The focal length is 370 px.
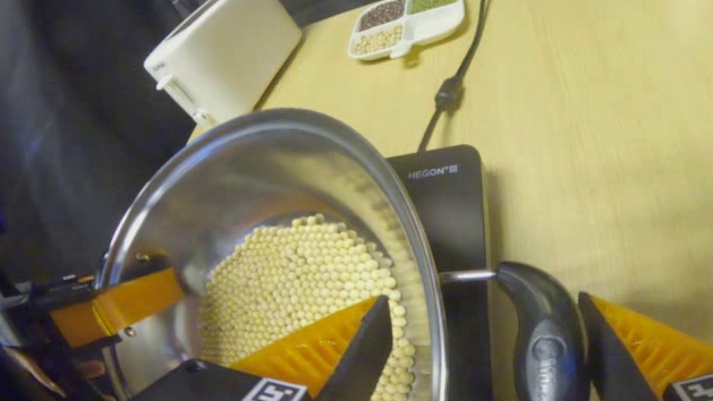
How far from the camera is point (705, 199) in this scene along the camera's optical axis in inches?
6.12

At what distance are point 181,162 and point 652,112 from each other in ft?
1.185

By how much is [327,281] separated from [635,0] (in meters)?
0.456

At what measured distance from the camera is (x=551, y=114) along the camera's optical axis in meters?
0.255

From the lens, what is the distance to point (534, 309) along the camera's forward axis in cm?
11.2

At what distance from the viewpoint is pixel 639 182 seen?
19.0 centimetres

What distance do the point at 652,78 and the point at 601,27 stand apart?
0.105 metres

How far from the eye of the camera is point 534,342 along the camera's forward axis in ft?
0.340

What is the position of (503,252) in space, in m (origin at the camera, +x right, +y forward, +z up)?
(0.094, 0.224, -0.040)

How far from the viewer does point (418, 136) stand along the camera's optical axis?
1.025 feet

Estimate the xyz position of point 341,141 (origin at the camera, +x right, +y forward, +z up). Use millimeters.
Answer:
(-8, 174, 32)

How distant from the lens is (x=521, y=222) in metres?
0.227

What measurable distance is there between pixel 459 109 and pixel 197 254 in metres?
0.270

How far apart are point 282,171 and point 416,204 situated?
91mm

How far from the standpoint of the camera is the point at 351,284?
8.44 inches

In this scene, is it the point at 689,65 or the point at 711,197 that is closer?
the point at 711,197

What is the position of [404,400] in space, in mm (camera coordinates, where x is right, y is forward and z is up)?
(14, 159, -115)

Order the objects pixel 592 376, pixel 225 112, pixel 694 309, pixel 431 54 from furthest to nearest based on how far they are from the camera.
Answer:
pixel 225 112 > pixel 431 54 > pixel 694 309 > pixel 592 376

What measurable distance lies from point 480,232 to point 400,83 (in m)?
0.245

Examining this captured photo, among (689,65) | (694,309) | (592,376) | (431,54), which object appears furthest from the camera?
(431,54)

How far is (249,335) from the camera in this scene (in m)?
0.242

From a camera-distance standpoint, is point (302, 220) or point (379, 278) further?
point (302, 220)
